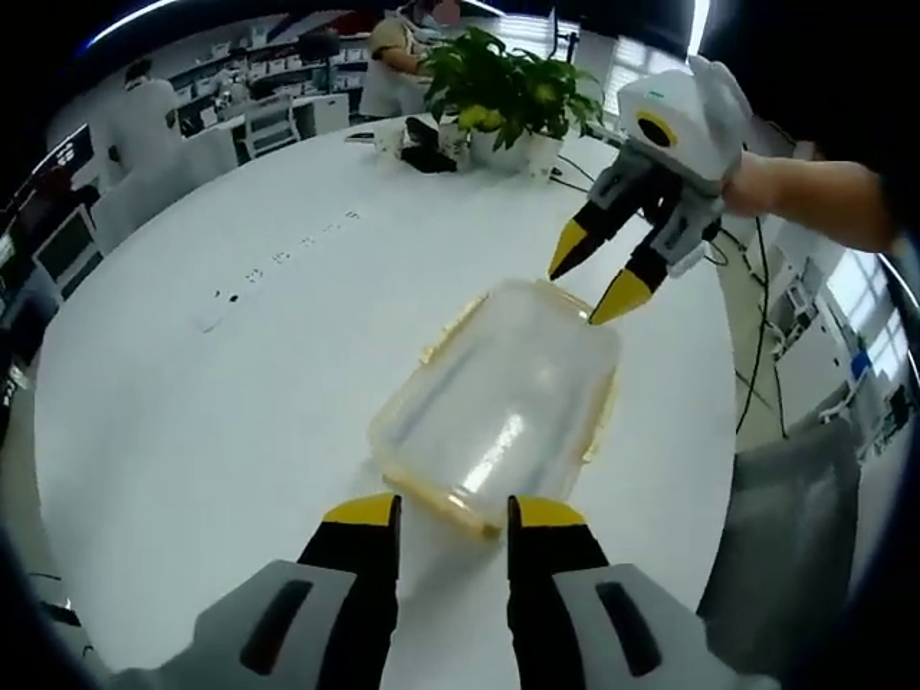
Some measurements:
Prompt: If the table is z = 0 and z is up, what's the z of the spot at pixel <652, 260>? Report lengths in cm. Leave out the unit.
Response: 13.9

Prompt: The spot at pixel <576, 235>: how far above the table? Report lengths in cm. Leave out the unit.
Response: 11.8

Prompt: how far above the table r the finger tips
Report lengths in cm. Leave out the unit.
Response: 8.6

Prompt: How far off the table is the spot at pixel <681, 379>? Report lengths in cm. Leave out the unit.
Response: 0.0

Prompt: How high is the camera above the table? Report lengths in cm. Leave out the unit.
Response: 21.6

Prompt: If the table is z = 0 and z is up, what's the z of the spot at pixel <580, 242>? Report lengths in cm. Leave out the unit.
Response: 11.5

